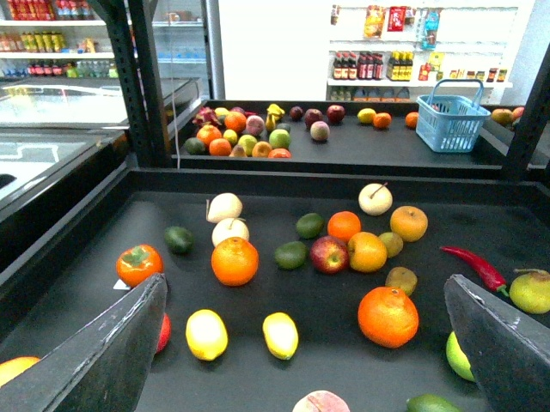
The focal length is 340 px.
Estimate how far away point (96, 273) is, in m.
0.743
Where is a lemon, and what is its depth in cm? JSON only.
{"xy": [280, 334], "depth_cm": 56.2}
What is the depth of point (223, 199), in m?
0.884
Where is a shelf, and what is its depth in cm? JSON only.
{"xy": [94, 231], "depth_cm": 86.0}
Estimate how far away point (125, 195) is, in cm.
100.1
